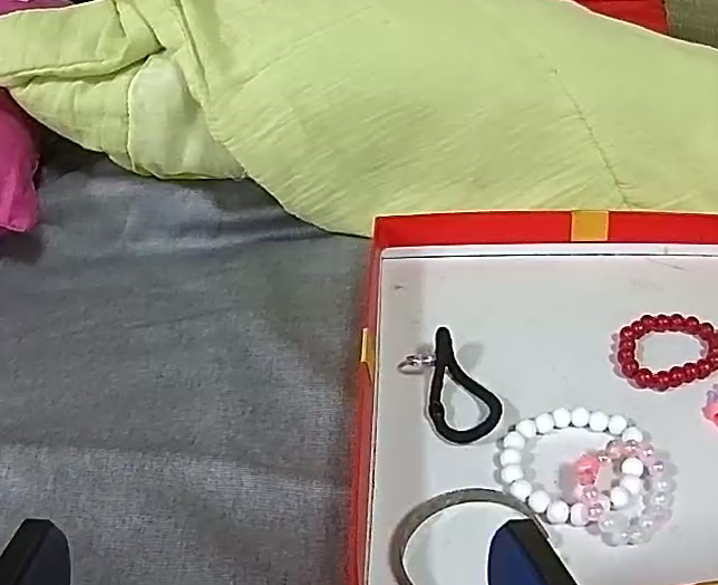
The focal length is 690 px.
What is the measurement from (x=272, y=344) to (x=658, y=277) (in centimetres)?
24.2

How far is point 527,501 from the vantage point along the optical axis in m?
0.270

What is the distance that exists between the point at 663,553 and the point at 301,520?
0.505 feet

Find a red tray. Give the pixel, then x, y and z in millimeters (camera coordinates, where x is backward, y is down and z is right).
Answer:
(655,230), at (-423, -43, 196)

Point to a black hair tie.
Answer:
[459,389]

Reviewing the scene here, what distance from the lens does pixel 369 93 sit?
429mm

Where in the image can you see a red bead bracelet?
(671, 349)

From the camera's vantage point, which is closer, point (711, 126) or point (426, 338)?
point (426, 338)

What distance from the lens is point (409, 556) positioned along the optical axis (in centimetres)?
25.7

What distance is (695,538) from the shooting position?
0.248m

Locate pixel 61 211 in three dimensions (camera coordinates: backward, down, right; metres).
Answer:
(-0.521, -0.070, -0.241)

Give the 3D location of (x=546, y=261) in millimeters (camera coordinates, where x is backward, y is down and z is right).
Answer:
(-423, -20, 119)

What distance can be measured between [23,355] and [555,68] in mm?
393

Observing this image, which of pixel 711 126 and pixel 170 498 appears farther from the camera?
pixel 711 126

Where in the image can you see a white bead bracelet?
[543,467]

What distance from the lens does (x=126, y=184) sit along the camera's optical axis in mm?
513

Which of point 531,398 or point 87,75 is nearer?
point 531,398

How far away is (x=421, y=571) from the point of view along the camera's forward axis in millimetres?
251

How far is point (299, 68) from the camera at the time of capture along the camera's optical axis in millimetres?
427

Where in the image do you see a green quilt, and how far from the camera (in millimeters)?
(443, 98), 432 millimeters

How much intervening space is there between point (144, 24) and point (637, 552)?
0.454m

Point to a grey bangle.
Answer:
(443, 534)

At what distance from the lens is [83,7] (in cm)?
48.0
